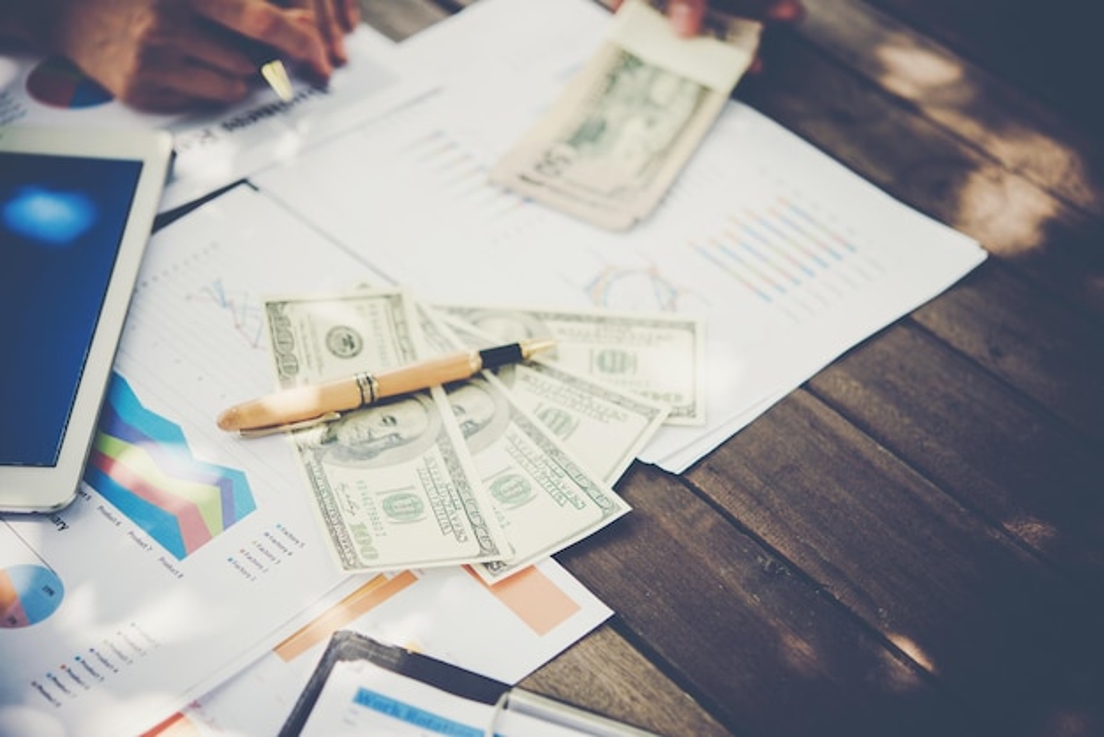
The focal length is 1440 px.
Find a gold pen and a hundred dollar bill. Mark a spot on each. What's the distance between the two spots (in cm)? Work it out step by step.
Gold pen: pixel (365, 390), depth: about 61.4 cm
Hundred dollar bill: pixel (381, 445), depth: about 61.2 cm
Difference in the image plane: about 2.4 cm
Depth difference = 61.4 - 61.2 = 0.2 cm
Straight-line distance = sqrt(difference in the image plane^2 + depth difference^2) = sqrt(2.4^2 + 0.2^2) = 2.4 cm
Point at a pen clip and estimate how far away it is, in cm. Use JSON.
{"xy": [288, 425], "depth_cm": 60.8}
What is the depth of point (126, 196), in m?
0.666
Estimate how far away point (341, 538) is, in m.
0.577
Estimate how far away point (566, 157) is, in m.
0.734
